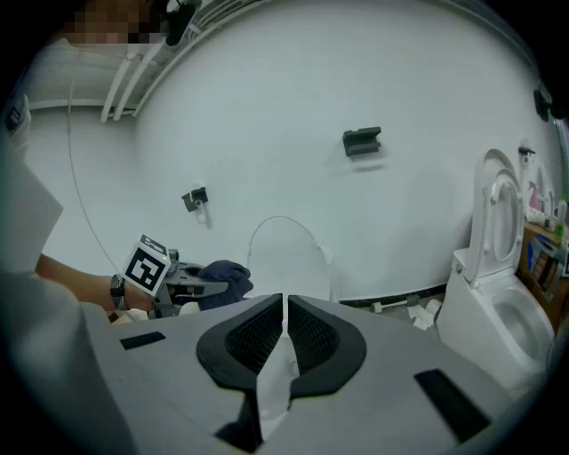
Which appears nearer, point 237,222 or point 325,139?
point 325,139

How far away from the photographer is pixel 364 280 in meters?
0.775

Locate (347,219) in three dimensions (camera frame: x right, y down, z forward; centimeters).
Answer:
(33.0, -4.7, 69.6)

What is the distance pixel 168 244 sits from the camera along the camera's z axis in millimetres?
1301

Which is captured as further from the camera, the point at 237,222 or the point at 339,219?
the point at 237,222

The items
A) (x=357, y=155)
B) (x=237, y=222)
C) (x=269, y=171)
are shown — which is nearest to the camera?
(x=357, y=155)

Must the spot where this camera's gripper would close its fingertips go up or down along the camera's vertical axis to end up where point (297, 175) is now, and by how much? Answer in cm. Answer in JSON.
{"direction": "up", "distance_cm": 33.9}

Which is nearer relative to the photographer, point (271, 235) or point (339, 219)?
point (271, 235)

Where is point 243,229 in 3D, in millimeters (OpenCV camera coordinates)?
(-301, 8, 905)

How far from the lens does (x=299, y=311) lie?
0.087m

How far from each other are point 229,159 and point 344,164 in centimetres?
68.1

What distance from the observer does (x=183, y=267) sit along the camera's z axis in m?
0.228

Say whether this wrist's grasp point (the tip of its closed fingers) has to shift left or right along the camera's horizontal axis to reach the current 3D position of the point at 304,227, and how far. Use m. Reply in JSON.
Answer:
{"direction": "right", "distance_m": 0.070}

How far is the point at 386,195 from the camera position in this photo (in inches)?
23.52

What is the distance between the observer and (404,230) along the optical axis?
618mm

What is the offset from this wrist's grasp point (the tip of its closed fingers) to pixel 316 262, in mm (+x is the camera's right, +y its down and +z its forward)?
(114, 71, 368)

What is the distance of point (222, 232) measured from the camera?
968 mm

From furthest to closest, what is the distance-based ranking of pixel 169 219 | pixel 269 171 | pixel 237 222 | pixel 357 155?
pixel 169 219, pixel 237 222, pixel 269 171, pixel 357 155

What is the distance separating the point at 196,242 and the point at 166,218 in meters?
0.511

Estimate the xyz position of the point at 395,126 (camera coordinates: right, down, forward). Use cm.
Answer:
(54.7, -51.5, 46.8)

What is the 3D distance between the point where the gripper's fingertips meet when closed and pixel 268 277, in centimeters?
47.6

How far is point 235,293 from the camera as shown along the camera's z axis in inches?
10.39

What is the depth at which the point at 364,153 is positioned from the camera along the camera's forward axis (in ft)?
1.851

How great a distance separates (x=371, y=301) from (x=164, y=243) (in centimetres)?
219.8

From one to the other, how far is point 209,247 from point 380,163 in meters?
1.343

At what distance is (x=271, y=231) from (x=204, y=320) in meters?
0.458
